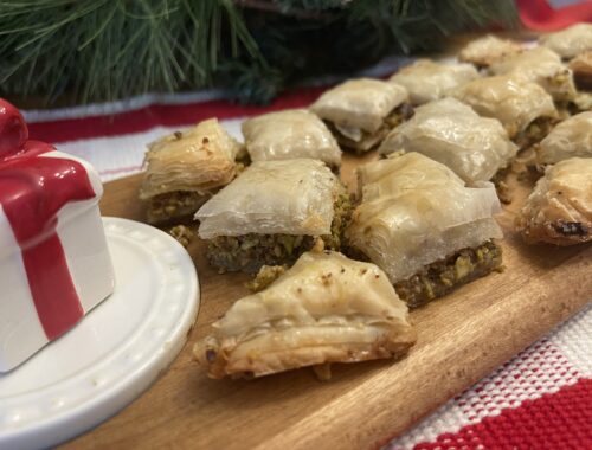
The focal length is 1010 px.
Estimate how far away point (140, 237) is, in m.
0.297
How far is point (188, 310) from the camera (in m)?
0.265
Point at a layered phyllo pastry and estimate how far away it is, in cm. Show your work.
Position in the image: (309, 322)
Opposite edges: (193, 351), (401, 301)
Size in the image = √((401 - 193)² + (351 - 301)²) = 214 px
True size ≈ 5.2 cm
Distance from the camera = focal length × true size / size in the image = 1010 × 5.2 / 214 = 24.5 cm
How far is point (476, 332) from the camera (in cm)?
25.5
